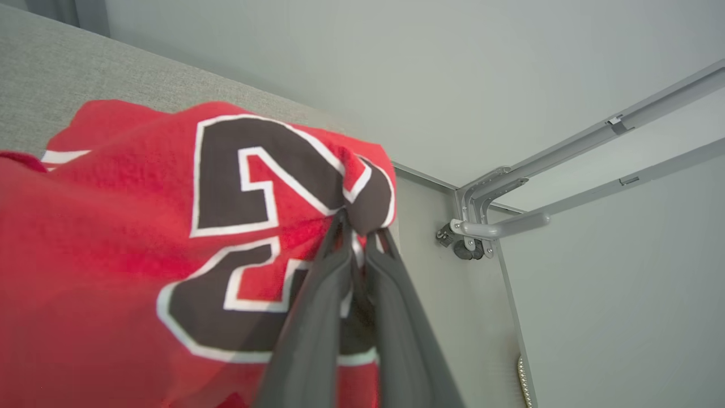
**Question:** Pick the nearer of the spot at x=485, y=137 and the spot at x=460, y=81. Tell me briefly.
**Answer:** The spot at x=460, y=81 is the nearer one.

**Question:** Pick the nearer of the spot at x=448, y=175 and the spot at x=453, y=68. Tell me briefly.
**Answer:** The spot at x=453, y=68 is the nearer one.

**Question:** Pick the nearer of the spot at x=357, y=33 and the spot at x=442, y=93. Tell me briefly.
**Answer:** The spot at x=357, y=33 is the nearer one.

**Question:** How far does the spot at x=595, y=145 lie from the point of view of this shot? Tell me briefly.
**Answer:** About 65.0 cm from the camera.

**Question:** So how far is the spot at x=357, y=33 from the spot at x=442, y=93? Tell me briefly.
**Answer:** They're about 22.3 cm apart.

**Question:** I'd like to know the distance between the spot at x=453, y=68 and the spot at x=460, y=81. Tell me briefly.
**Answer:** 3.9 cm

